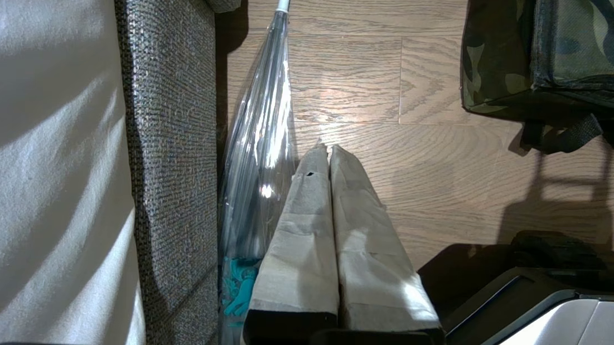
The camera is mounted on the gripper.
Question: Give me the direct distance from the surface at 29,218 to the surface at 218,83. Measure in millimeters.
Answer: 447 mm

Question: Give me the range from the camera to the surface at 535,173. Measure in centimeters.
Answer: 57.5 cm

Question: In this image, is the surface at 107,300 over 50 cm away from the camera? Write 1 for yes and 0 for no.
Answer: 0

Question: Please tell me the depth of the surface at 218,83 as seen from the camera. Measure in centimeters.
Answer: 56.2 cm

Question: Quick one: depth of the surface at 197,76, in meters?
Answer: 0.360 m

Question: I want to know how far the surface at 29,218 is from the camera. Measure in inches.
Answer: 5.7 in

